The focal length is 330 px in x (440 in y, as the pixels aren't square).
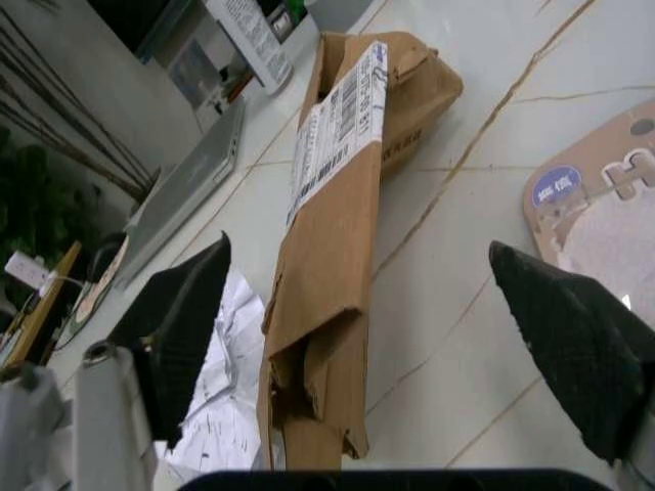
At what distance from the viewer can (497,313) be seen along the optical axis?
0.540 ft

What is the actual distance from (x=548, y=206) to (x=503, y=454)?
0.09 metres

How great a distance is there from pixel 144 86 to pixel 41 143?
2.582ft

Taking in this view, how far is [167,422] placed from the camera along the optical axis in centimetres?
8.1

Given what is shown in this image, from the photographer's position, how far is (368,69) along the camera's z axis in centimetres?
17.2

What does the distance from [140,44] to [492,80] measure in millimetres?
2279

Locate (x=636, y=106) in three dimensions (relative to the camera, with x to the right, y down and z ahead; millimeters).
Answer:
(150, -51, 158)

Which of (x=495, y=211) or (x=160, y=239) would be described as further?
(x=160, y=239)

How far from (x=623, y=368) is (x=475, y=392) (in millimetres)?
90

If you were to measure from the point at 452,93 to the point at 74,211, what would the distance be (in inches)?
115.58

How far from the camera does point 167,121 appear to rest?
2.35m

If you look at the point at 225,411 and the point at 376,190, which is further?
the point at 225,411

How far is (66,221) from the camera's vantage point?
7.628ft

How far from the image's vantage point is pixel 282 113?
0.47m

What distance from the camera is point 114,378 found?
0.07 meters

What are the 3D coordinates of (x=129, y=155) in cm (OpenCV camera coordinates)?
(-138.4, -48.9, 234.1)

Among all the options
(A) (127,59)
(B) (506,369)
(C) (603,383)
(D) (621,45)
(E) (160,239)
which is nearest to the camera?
(C) (603,383)

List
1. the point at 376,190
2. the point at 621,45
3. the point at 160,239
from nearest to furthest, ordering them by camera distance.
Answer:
the point at 376,190 < the point at 621,45 < the point at 160,239

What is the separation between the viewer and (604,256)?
0.14m

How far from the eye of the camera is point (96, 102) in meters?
2.24

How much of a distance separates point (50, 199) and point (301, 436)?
288.9 centimetres

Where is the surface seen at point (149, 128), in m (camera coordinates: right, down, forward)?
(-1.251, -0.643, 2.368)
